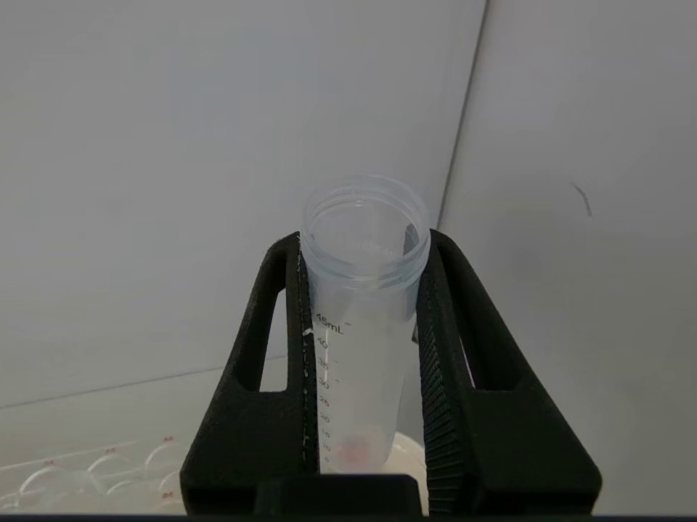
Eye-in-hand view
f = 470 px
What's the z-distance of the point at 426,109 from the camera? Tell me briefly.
The distance from the camera to the point at 426,109 is 31 centimetres.
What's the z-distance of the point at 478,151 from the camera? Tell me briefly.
The distance from the camera to the point at 478,151 is 31 centimetres.
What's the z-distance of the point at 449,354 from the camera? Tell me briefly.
The distance from the camera to the point at 449,354 is 12 centimetres.
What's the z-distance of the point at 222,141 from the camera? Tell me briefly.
The distance from the camera to the point at 222,141 is 28 centimetres.
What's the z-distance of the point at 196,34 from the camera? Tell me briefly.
The distance from the camera to the point at 196,34 is 24 centimetres.
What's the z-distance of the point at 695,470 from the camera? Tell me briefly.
The distance from the camera to the point at 695,470 is 20 centimetres.
